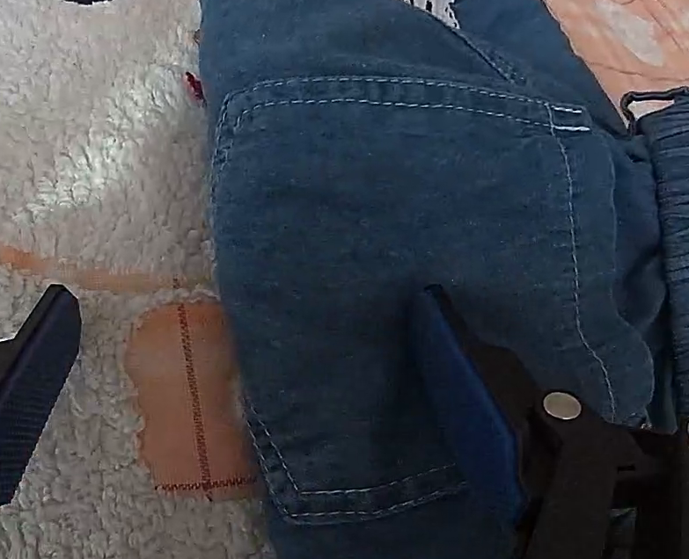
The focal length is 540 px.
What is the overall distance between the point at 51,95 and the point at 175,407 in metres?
0.10

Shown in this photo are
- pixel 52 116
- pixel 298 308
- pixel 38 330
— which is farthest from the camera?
pixel 52 116

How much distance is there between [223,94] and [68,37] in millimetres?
73

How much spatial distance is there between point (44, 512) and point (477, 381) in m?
0.09

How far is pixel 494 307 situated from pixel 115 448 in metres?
0.09

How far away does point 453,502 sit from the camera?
0.345ft

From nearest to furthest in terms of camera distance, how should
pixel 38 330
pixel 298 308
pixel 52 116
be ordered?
pixel 38 330
pixel 298 308
pixel 52 116

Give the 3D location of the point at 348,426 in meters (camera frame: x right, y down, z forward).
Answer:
(0.002, 0.030, 0.108)

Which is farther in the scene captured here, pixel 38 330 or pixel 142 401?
pixel 142 401

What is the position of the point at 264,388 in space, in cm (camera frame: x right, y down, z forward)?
(-1.6, 2.3, 11.1)

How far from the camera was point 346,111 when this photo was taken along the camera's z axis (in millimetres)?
114

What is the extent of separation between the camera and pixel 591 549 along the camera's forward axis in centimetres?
5.7

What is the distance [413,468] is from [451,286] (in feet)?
0.13

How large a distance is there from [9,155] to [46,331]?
61 mm

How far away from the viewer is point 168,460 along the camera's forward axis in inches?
4.52

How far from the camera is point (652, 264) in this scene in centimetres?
13.2

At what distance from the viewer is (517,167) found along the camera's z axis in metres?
0.12

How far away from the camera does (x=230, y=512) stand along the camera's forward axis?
0.382 ft

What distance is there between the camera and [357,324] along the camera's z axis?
0.370ft

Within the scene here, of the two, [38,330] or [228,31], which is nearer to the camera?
[38,330]

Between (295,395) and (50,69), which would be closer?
(295,395)

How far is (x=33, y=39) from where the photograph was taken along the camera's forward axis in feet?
0.46

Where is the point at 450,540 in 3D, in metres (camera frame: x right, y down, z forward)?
(0.024, 0.055, 0.104)
